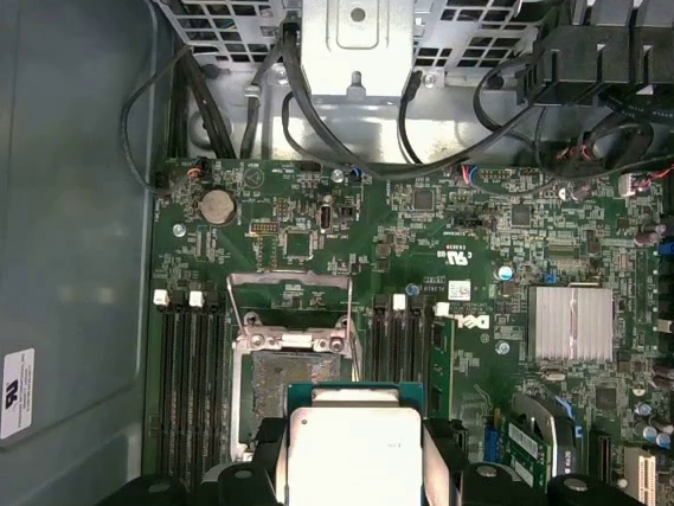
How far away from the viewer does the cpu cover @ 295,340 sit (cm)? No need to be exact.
Around 27 centimeters.
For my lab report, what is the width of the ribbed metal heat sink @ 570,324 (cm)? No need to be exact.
Around 5 centimeters.
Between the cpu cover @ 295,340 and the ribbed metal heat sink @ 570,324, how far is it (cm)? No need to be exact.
Around 16 centimeters.
